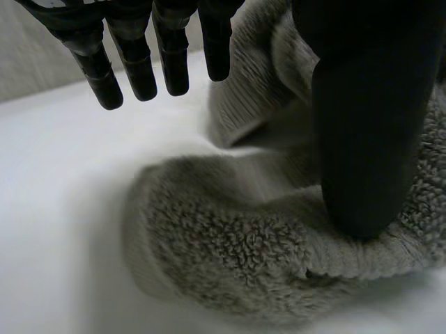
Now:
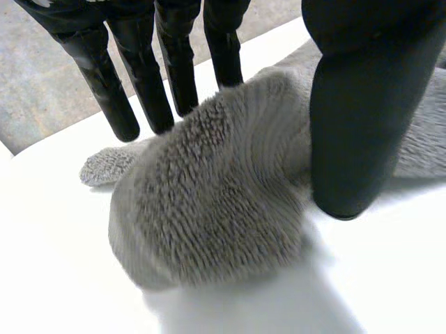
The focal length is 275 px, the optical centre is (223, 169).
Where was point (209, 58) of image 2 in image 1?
[24, 96]
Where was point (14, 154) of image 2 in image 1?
out of view
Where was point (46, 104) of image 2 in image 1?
out of view
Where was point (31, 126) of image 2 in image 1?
out of view
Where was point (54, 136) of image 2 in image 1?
out of view
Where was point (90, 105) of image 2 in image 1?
out of view
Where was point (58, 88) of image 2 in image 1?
out of view
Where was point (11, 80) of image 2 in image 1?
out of view
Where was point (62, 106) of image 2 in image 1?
out of view
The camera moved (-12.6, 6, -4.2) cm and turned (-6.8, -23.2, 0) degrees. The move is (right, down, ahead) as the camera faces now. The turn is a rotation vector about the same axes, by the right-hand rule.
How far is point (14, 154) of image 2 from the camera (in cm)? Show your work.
Same point in image 1: out of view, so can't triangulate
Estimated depth ≈ 63.7 cm
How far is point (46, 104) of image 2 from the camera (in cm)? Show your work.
Same point in image 1: out of view, so can't triangulate
Estimated depth ≈ 61.9 cm
